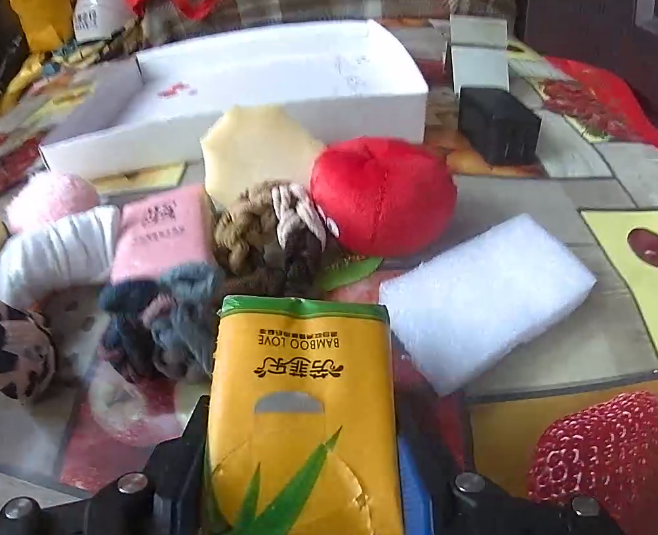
1. What's the range from the camera to the yellow tissue pack? Reply in plain English.
9.2 cm, roughly.
2. Does the photo show a blue-grey scrunchie? Answer yes or no.
yes
3. How far does the red plush ball lie from the point of view of this shot? Reply in plain English.
Depth: 16.2 cm.
4. Determine the distance from the spot at pixel (159, 511) to the spot at pixel (546, 394). Reply in plain English.
About 14.1 cm, straight-line.
5. Answer this for the image: the spot at pixel (565, 401) closer to the camera than the spot at pixel (268, 222)? Answer yes or no.
yes
6. Is the camera more than 40 cm away from the pink packet? Answer yes or no.
no
